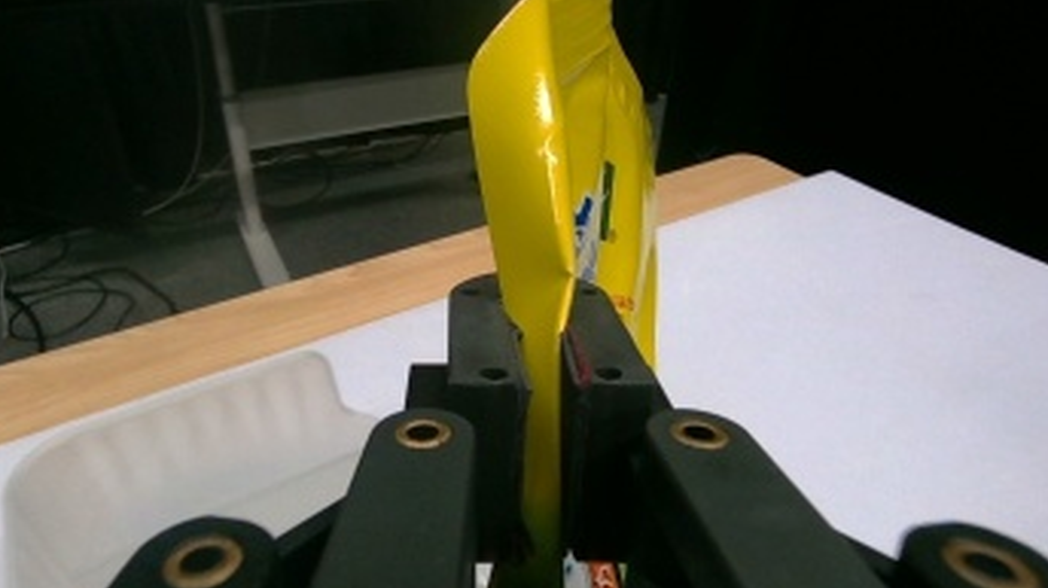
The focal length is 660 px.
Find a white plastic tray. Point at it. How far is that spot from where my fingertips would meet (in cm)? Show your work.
Where the fingertips would meet: pixel (513, 336), depth ≈ 11.4 cm
White plastic tray: pixel (178, 476), depth ≈ 27.7 cm
Forward = object depth − fingertip depth = 27.7 − 11.4 = 16.3 cm
Right of the fingertips ≈ -12.7 cm
Down from the fingertips ≈ 7.0 cm
Distance = √(forward² + right² + down²) = √(16.3² + (-12.7)² + 7.0²) = 21.8 cm
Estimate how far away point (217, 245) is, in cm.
164.3
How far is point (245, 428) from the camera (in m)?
0.282
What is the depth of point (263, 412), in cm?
28.3
